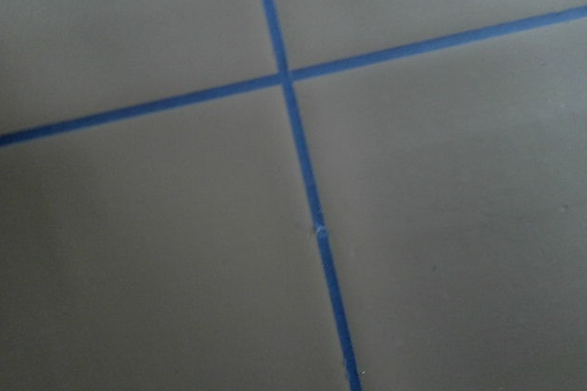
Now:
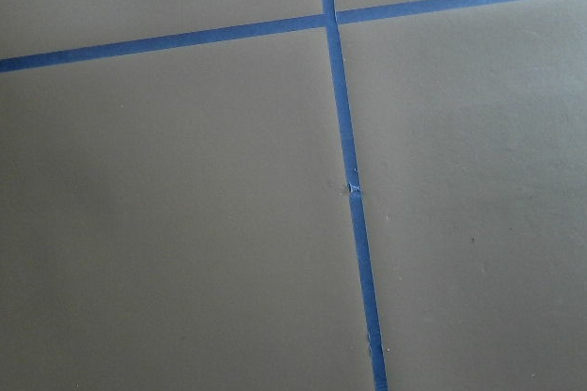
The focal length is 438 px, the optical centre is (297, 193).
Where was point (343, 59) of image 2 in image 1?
[301, 113]
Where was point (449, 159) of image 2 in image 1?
[405, 196]
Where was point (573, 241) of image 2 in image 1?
[528, 263]
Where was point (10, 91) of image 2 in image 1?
[9, 165]
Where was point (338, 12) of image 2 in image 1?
[291, 71]
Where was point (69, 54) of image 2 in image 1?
[57, 128]
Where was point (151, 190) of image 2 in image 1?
[139, 244]
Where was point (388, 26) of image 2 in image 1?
[339, 80]
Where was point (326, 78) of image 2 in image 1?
[287, 131]
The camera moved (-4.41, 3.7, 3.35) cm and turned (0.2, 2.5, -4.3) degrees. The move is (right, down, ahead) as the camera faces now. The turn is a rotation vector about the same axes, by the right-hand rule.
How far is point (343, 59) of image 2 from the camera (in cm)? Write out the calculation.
In image 1: (301, 113)
Lens distortion: small
With the camera's turn undone = (301, 113) rotated by (-0.2, -2.5, 4.3) degrees = (288, 114)
Shift in x = 288 - 343 = -55 px
Pixels from centre = 288 - 297 = -9 px
Depth = (focal length * move right - pixels from centre * move ahead) / shift = (438 * (-4.41) - (-9) * 3.35) / (-55) = (-1931.58 - (-30.15)) / (-55) = -1901.43 / (-55) = 34.6 cm
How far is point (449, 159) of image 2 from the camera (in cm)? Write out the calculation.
In image 1: (405, 196)
Lens distortion: small
With the camera's turn undone = (405, 196) rotated by (-0.2, -2.5, 4.3) degrees = (384, 205)
Shift in x = 384 - 449 = -65 px
Pixels from centre = 384 - 297 = 87 px
Depth = (focal length * move right - pixels from centre * move ahead) / shift = (438 * (-4.41) - 87 * 3.35) / (-65) = (-1931.58 - 291.45) / (-65) = -2223.03 / (-65) = 34.2 cm
